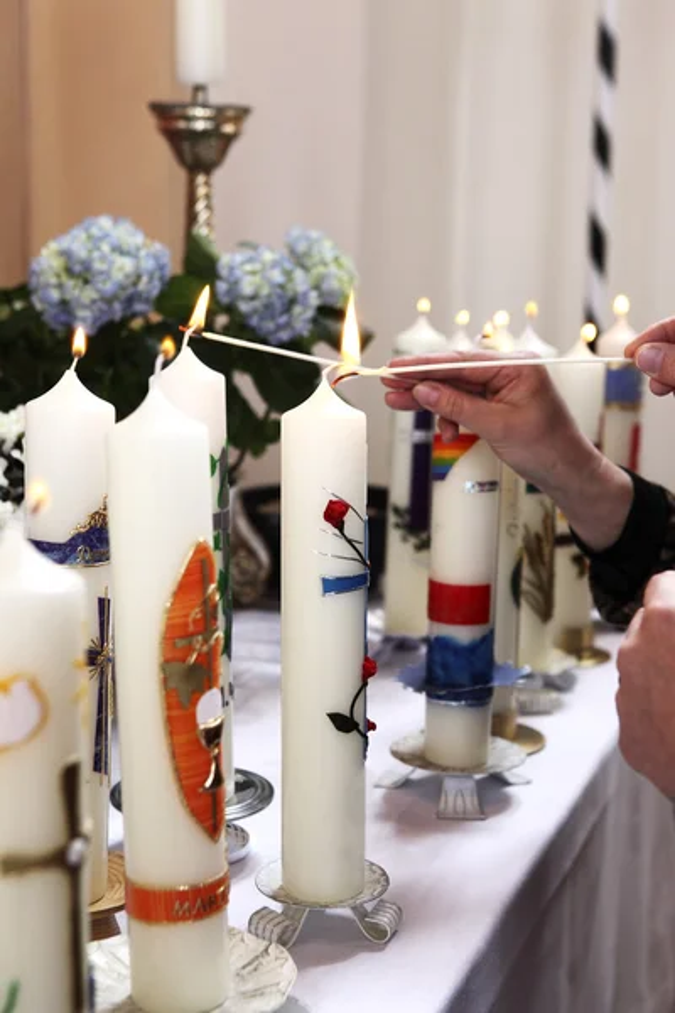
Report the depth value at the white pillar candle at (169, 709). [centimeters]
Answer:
about 115.0cm
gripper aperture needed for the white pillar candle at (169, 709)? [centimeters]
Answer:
about 6.1cm
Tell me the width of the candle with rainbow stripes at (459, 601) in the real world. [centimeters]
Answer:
about 5.0cm
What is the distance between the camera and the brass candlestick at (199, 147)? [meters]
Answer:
about 2.188m
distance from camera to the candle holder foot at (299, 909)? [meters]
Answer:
about 1.309m
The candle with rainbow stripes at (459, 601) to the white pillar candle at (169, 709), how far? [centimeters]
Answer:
about 46.4cm
